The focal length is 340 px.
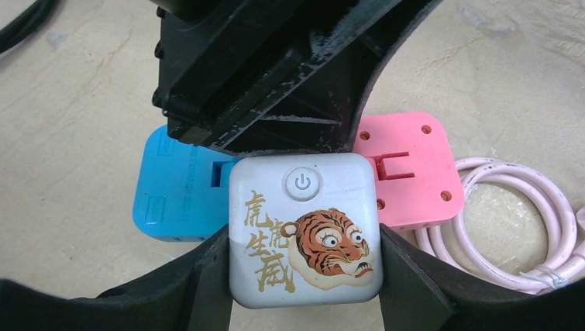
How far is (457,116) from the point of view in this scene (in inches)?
9.05

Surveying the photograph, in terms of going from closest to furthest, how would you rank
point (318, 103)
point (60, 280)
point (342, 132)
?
1. point (318, 103)
2. point (342, 132)
3. point (60, 280)

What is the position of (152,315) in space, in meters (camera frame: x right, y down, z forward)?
(-0.028, 0.030, 0.068)

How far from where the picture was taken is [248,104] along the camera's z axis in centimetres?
9.8

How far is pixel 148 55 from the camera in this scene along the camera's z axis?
0.871ft

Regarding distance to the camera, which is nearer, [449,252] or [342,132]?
[342,132]

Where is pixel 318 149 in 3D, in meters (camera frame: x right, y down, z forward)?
(0.012, -0.007, 0.155)

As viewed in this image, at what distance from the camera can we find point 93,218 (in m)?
0.233

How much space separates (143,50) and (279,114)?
0.198m

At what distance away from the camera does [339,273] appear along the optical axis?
0.116 meters

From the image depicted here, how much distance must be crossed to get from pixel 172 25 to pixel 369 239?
9.5cm

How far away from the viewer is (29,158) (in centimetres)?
25.0

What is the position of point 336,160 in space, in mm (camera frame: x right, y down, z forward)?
(17, -2, 129)

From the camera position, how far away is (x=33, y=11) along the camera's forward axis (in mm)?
273

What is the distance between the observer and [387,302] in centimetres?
12.1

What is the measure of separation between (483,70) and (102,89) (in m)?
0.283

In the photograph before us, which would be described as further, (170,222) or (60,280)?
(60,280)

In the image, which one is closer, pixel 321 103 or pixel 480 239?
pixel 321 103

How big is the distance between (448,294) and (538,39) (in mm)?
258

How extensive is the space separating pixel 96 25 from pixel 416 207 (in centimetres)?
27.9

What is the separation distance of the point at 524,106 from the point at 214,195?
21.8 cm

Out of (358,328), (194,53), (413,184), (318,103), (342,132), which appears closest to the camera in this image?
(194,53)

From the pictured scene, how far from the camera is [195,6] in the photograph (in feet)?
0.280
